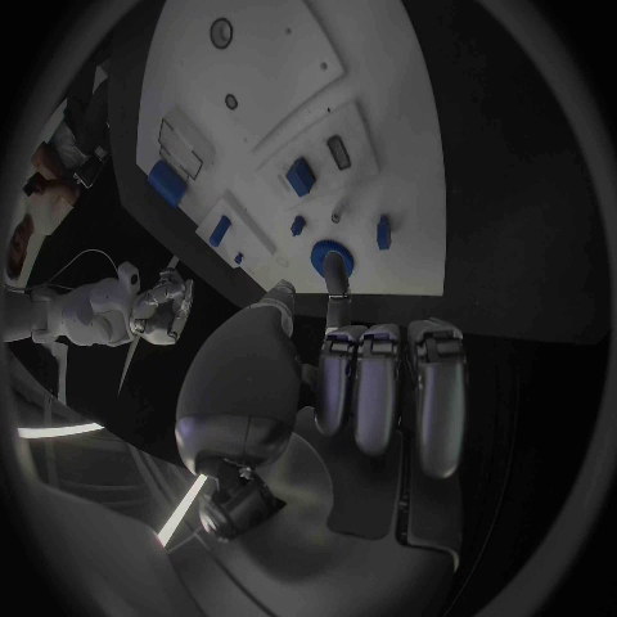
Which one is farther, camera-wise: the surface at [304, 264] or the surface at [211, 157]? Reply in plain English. In terms of distance to the camera, between the surface at [304, 264] and the surface at [211, 157] the larger belongs to the surface at [304, 264].
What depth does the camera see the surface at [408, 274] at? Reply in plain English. The camera is separated from the surface at [408, 274] by 20.2 cm.
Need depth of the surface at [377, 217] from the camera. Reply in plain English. From the lens, the surface at [377, 217] is about 16.0 cm away.
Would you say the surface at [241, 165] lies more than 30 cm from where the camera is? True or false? false
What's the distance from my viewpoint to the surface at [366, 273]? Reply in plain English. The depth at the surface at [366, 273] is 23.6 cm.
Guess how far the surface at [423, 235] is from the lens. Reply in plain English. Judging by eye, the surface at [423, 235] is 14.9 cm from the camera.
